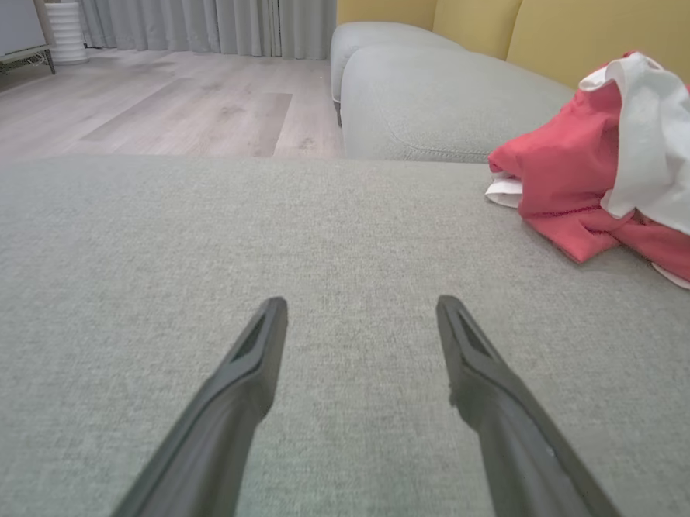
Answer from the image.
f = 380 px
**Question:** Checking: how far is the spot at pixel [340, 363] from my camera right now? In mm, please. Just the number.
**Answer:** 158

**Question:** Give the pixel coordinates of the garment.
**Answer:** [639, 177]

